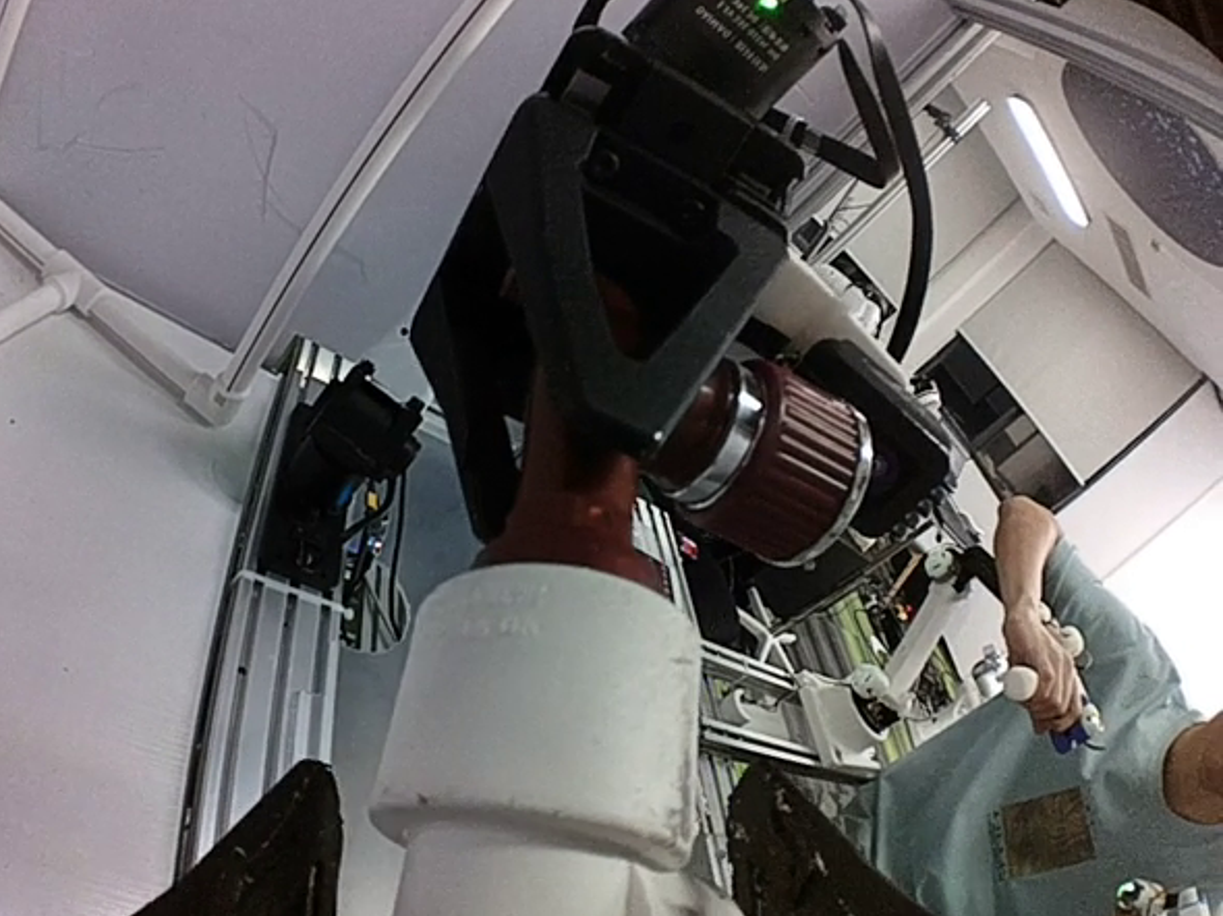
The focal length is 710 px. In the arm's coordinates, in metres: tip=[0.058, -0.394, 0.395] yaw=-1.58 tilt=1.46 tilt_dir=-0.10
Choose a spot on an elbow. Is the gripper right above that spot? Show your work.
Elbow: pixel (537, 716)
Going straight down, the gripper lands at: (544, 790)
Error right in the picture ~ -0.023 m
Error up in the picture ~ -0.010 m, ignoring height (the point only appears above the landing spot because of the viewpoint)
Picture right, in the arm's axes = (cos(yaw), sin(yaw)) = (cos(-1.58), sin(-1.58)) = (-0.009, -1.000)
Picture up, in the arm's axes = (-sin(yaw), cos(yaw)) = (1.000, -0.009)
Move = error right * picture right + error up * picture up = -0.023 * (-0.009, -1.000) + (-0.010) * (1.000, -0.009) = (-0.010, 0.023) m
Goal = tip + move = (0.058, -0.394) + (-0.010, 0.023) = (0.048, -0.371) m
Length of the move = sqrt((-0.010)**2 + 0.023**2) = 0.025 m
Lined up (within 0.02 m)? 0.025 >= 0.02, so no
